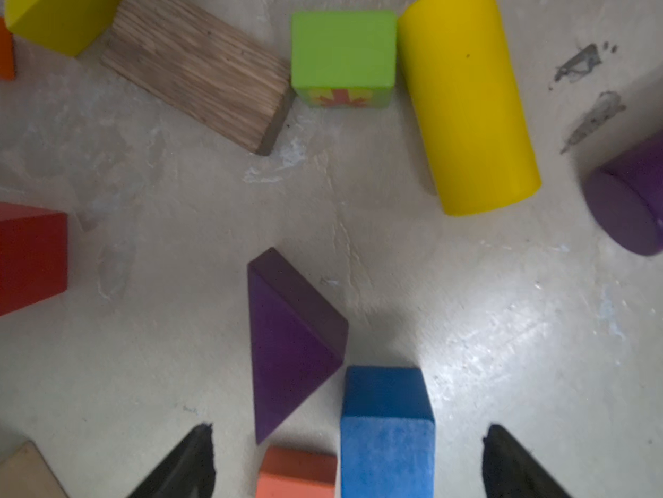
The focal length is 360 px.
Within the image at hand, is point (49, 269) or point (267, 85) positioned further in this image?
point (49, 269)

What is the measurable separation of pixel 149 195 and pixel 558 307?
0.506 feet

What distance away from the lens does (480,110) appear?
0.299 feet

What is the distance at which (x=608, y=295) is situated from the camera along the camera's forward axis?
0.122m

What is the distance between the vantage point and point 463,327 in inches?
5.13

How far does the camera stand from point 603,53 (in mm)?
107

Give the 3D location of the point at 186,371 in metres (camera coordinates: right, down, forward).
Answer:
(-0.058, 0.046, 0.147)

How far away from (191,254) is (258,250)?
0.084 feet

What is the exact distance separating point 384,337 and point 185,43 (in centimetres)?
11.2

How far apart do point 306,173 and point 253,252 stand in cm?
3.4

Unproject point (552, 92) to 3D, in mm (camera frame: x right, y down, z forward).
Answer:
(72, -48, 111)

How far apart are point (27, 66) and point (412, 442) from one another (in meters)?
0.178

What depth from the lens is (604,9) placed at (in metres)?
0.105

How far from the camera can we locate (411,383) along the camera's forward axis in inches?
4.99

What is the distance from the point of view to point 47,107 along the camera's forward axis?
0.433 feet

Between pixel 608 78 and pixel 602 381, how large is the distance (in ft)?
0.328

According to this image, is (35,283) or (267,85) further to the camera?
(35,283)

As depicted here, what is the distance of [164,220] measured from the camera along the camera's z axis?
0.448ft

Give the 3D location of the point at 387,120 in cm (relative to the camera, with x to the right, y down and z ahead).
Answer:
(1.9, -4.2, 12.1)

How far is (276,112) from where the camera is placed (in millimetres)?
109

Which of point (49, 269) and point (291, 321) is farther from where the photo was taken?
point (49, 269)
